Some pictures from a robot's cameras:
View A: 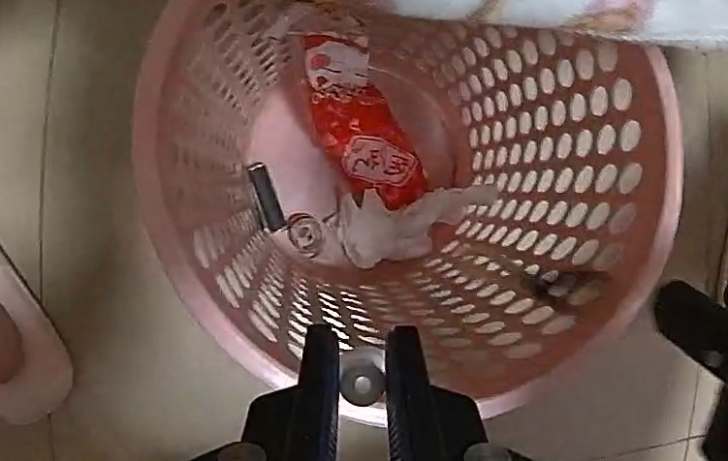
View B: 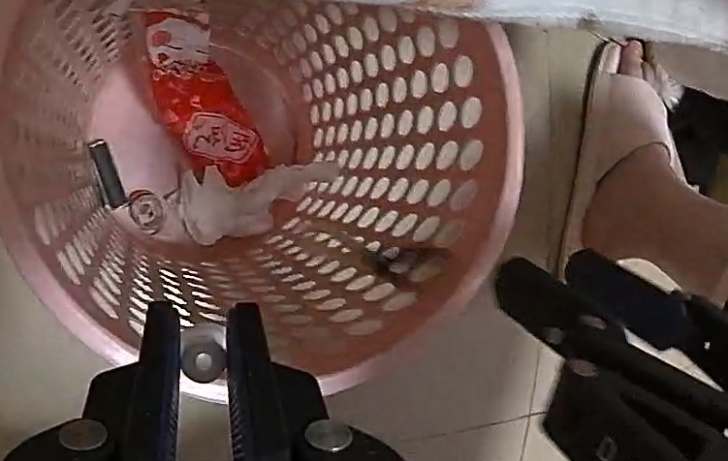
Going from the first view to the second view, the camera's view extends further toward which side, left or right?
right
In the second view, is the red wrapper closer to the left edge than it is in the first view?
yes
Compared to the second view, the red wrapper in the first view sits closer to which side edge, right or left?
right
